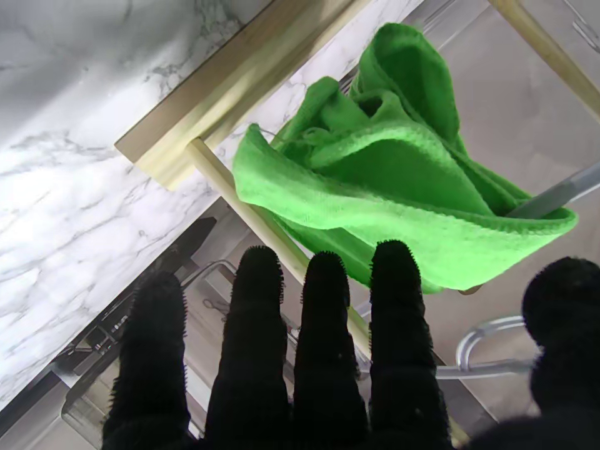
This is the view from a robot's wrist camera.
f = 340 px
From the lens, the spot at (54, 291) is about 27 centimeters away.
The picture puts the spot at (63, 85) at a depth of 14 centimeters.
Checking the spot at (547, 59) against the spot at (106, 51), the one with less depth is the spot at (106, 51).
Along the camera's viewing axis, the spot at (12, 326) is 26 centimeters out.
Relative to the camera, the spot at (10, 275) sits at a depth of 21 centimeters.
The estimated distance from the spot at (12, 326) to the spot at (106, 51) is 22 centimeters.
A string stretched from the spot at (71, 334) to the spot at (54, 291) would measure 15 centimeters.
